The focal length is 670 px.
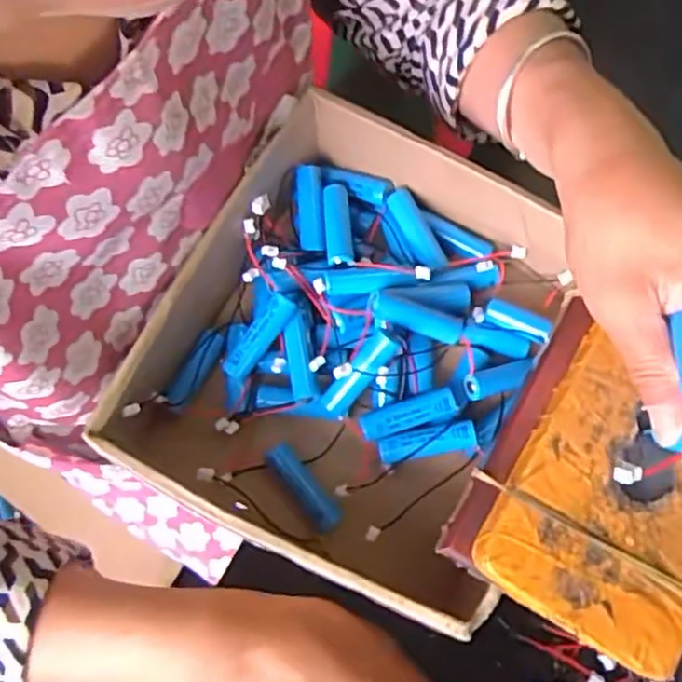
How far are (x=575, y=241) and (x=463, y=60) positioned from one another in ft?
0.46

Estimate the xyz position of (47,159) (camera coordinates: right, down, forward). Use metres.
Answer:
(-0.091, -0.056, 0.210)

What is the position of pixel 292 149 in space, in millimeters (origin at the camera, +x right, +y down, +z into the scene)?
(-26, -103, 363)

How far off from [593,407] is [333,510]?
0.447 ft

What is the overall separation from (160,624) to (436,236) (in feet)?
0.76

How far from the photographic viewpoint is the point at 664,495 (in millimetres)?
259

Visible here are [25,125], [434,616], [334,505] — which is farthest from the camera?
[334,505]

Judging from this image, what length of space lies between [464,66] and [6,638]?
1.101 ft

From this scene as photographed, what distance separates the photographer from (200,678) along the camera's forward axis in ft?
0.88

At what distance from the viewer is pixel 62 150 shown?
212 millimetres

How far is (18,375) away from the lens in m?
0.26

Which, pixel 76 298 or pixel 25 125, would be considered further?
pixel 76 298

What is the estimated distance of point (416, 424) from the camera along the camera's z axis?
33.7 centimetres

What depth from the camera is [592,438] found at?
264 millimetres

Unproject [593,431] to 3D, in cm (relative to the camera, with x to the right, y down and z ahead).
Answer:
(9.9, 3.6, 26.4)

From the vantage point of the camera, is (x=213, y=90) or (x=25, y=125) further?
(x=213, y=90)

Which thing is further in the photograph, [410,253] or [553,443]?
[410,253]

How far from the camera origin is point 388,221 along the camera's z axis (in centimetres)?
37.7

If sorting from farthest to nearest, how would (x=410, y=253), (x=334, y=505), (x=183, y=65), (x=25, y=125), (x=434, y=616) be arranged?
(x=410, y=253) > (x=334, y=505) > (x=434, y=616) > (x=183, y=65) > (x=25, y=125)

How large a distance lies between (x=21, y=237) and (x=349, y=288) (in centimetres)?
17.0

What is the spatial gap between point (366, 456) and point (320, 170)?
0.16 m

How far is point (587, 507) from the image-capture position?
0.26m

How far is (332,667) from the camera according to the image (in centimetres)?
26.6
